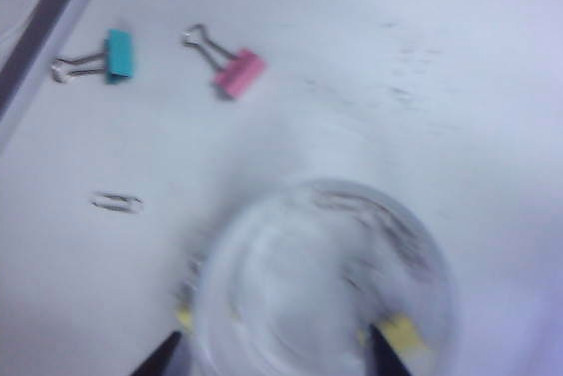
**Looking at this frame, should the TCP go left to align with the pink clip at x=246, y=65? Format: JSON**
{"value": true}

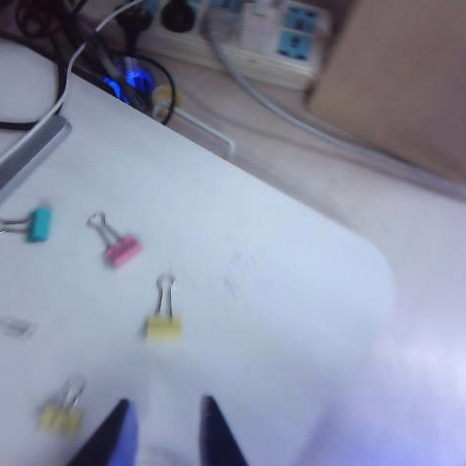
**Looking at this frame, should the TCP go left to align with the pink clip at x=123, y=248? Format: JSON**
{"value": true}

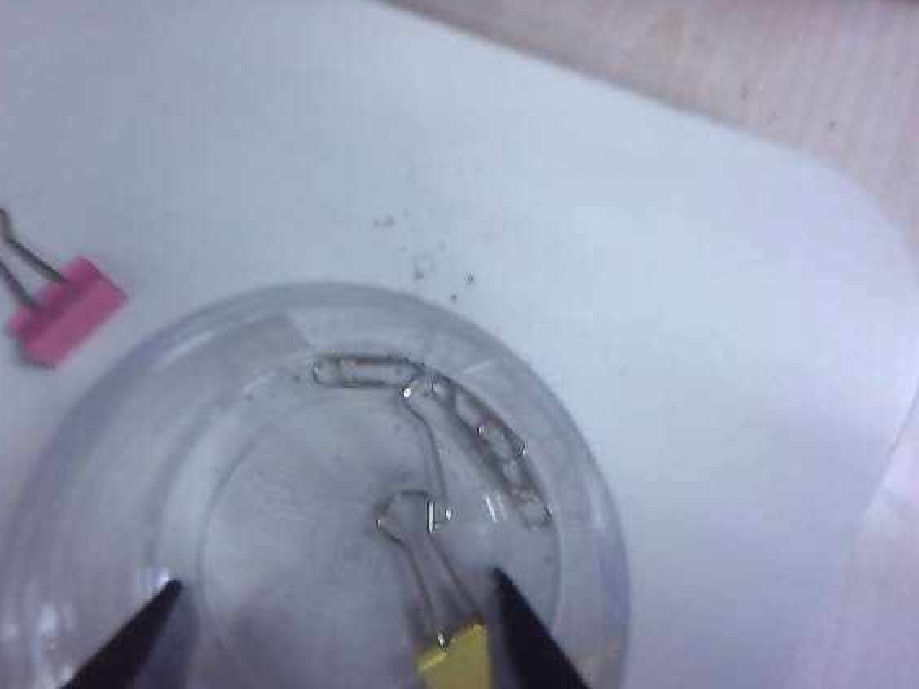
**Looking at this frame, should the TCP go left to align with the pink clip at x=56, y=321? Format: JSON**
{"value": true}

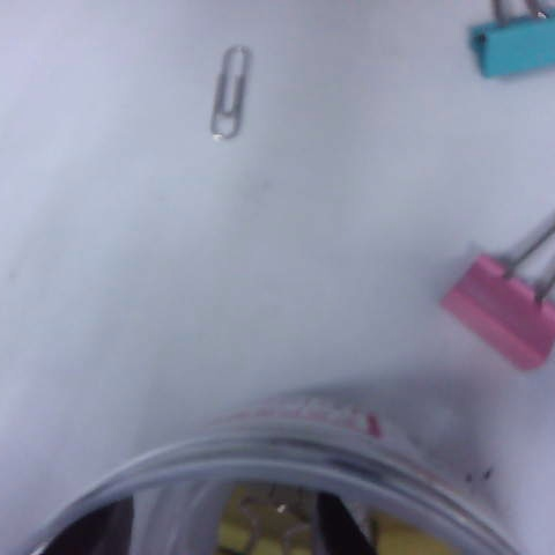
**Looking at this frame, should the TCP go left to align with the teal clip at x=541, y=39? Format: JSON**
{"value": false}

